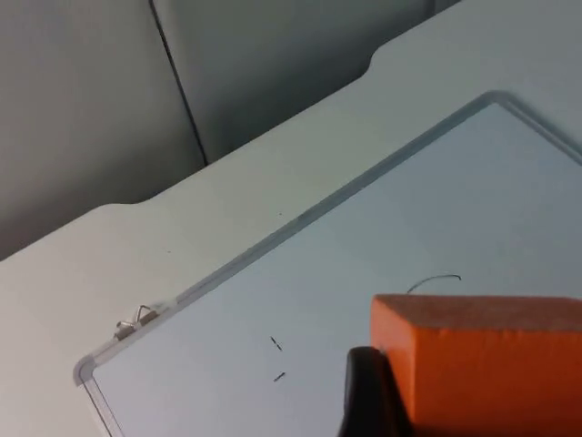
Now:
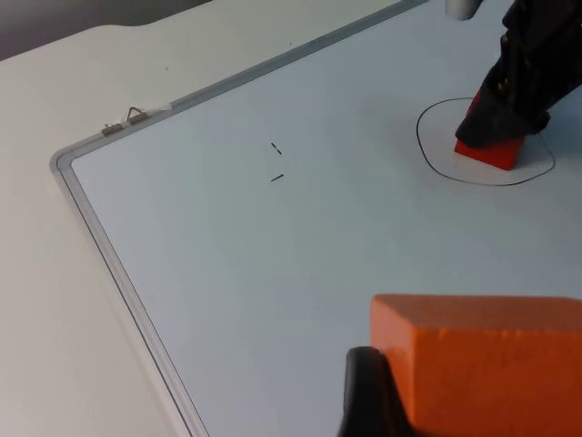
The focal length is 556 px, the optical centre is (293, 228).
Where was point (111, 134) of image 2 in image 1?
[125, 338]
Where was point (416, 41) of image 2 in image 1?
[394, 209]
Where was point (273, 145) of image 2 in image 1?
[273, 340]
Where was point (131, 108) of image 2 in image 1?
[141, 307]
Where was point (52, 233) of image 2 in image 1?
out of view
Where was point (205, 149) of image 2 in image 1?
[212, 349]
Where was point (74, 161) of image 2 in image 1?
[95, 370]
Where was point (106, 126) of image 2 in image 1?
[120, 326]
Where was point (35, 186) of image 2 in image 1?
[62, 399]
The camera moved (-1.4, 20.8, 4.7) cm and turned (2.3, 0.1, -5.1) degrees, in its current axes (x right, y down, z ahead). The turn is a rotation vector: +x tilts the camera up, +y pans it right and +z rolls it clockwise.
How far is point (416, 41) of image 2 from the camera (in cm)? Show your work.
Same point in image 1: (394, 209)
Lens distortion: small
Corrected for the turn = (394, 209) rotated by (-2.3, -0.1, 5.1) degrees = (393, 240)
Shift in y = 240 - 41 = 199 px
Pixels from centre = 240 - 228 = 12 px
Depth = (focal length * move down - pixels from centre * move ahead) / shift = (556 * 20.8 - 12 * 4.7) / 199 = (11564.8 - 56.4) / 199 = 11508.4 / 199 = 57.8 cm
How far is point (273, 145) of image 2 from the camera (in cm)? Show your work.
Same point in image 1: (273, 340)
Lens distortion: small
Corrected for the turn = (273, 340) rotated by (-2.3, -0.1, 5.1) degrees = (261, 361)
Shift in y = 361 - 145 = 216 px
Pixels from centre = 361 - 228 = 133 px
Depth = (focal length * move down - pixels from centre * move ahead) / shift = (556 * 20.8 - 133 * 4.7) / 216 = (11564.8 - 625.1) / 216 = 10939.7 / 216 = 50.6 cm
